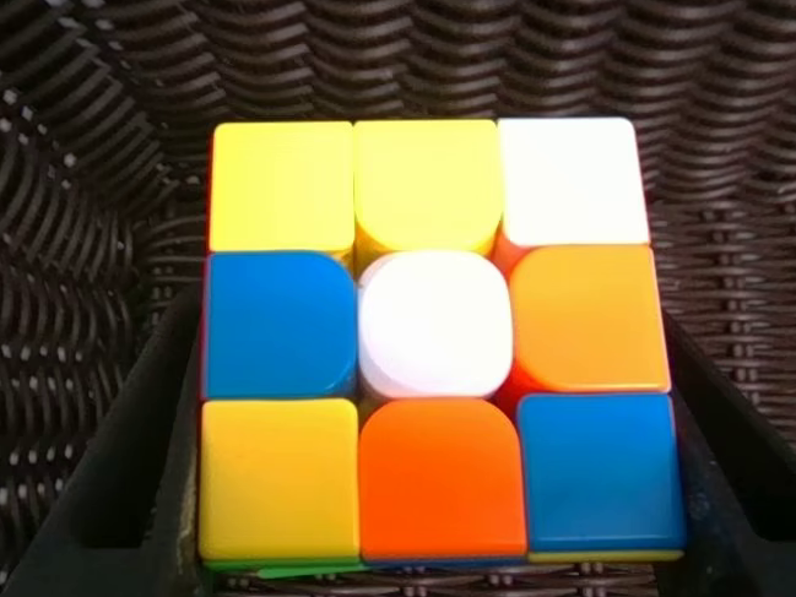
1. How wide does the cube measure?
Approx. 0.7 in.
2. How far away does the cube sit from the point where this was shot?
Approx. 3.8 in.
